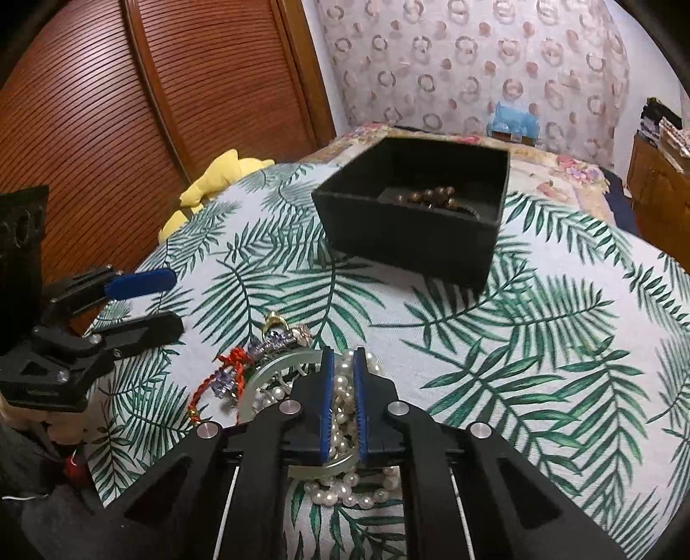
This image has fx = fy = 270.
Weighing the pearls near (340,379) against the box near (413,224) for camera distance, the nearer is the pearls.
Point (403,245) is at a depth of 17.0 cm.
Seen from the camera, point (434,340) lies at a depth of 14.8 cm.
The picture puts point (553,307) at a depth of 13.7 cm.
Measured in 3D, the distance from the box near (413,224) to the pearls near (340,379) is 9.7 cm.
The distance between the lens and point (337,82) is 173.9 cm.
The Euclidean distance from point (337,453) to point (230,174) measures 70.7 cm.
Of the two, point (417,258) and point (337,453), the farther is point (417,258).
